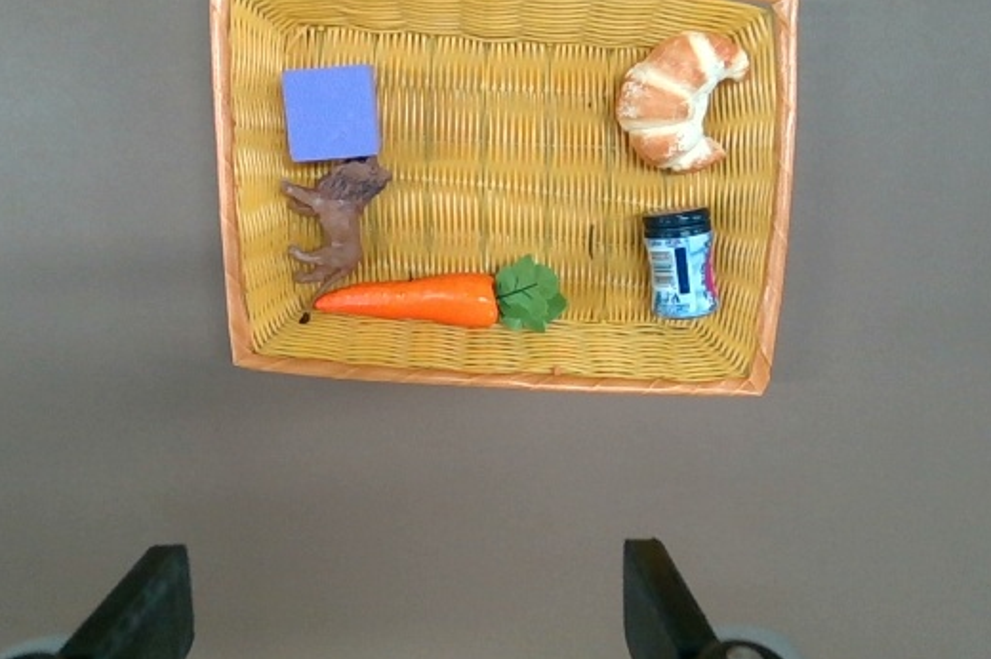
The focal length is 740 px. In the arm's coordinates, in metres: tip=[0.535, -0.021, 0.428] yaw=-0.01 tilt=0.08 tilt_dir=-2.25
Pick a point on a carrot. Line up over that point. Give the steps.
Carrot: pixel (456, 299)
Where the gripper would land: (464, 266)
Error right in the image ≈ -0.006 m
Error up in the image ≈ -0.021 m
Image right, in the arm's axes = (cos(yaw), sin(yaw)) = (cos(-0.01), sin(-0.01)) = (1.000, -0.010)
Image up, in the arm's axes = (-sin(yaw), cos(yaw)) = (0.010, 1.000)
Move = error right · image right + error up · image up = -0.006 · (1.000, -0.010) + (-0.021) · (0.010, 1.000) = (-0.006, -0.021) m
New position = tip + move = (0.535, -0.021) + (-0.006, -0.021) = (0.529, -0.042) m
Distance to move = √((-0.006)² + (-0.021)²) = 0.022 m
Lined up to begin with (within 0.02 m)? 0.022 ≥ 0.02, so no
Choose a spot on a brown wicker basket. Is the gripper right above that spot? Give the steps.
Brown wicker basket: pixel (498, 63)
Where the gripper would land: (464, 266)
Error right in the image ≈ 0.026 m
Error up in the image ≈ 0.153 m
Image right, in the arm's axes = (cos(yaw), sin(yaw)) = (cos(-0.01), sin(-0.01)) = (1.000, -0.010)
Image up, in the arm's axes = (-sin(yaw), cos(yaw)) = (0.010, 1.000)
Move = error right · image right + error up · image up = 0.026 · (1.000, -0.010) + 0.153 · (0.010, 1.000) = (0.028, 0.153) m
New position = tip + move = (0.535, -0.021) + (0.028, 0.153) = (0.563, 0.132) m
Distance to move = √(0.028² + 0.153²) = 0.156 m
Lined up (within 0.02 m)? 0.156 ≥ 0.02, so no
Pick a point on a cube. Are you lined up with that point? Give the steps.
Cube: pixel (332, 99)
Where the gripper would land: (464, 266)
Error right in the image ≈ -0.086 m
Error up in the image ≈ 0.124 m
Image right, in the arm's axes = (cos(yaw), sin(yaw)) = (cos(-0.01), sin(-0.01)) = (1.000, -0.010)
Image up, in the arm's axes = (-sin(yaw), cos(yaw)) = (0.010, 1.000)
Move = error right · image right + error up · image up = -0.086 · (1.000, -0.010) + 0.124 · (0.010, 1.000) = (-0.085, 0.125) m
New position = tip + move = (0.535, -0.021) + (-0.085, 0.125) = (0.450, 0.104) m
Distance to move = √((-0.085)² + 0.125²) = 0.151 m
Lined up (within 0.02 m)? 0.151 ≥ 0.02, so no
